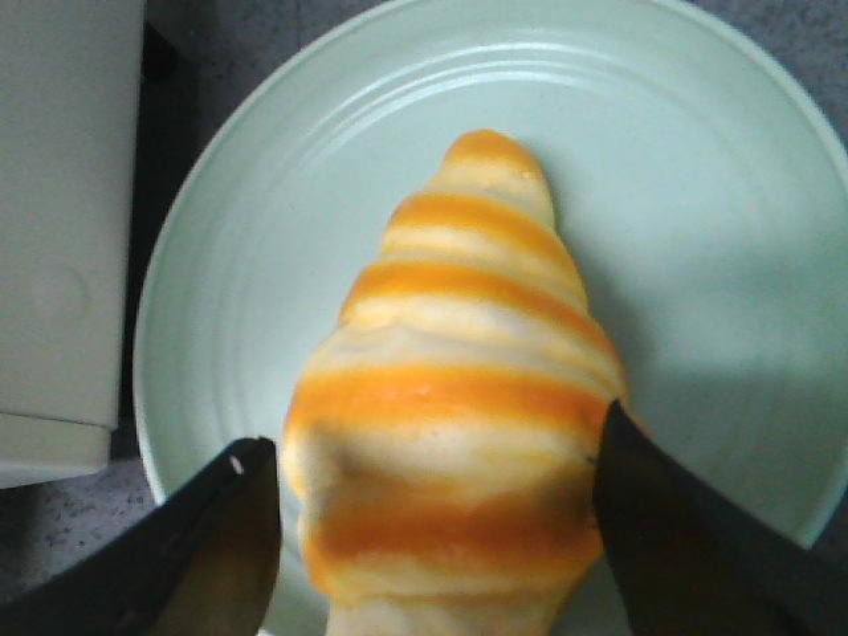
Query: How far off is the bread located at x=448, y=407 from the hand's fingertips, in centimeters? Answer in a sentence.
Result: The bread located at x=448, y=407 lies roughly 1.4 cm from the fingertips.
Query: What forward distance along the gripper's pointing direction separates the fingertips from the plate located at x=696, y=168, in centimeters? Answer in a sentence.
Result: Ignoring sideways offset, the plate located at x=696, y=168 is ahead of the fingertips along the gripper's pointing direction by 8.1 cm.
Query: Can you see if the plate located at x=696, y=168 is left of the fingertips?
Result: Nope
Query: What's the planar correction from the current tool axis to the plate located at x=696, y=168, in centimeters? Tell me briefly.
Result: Move 7.1 cm to the right and 4.2 cm up.
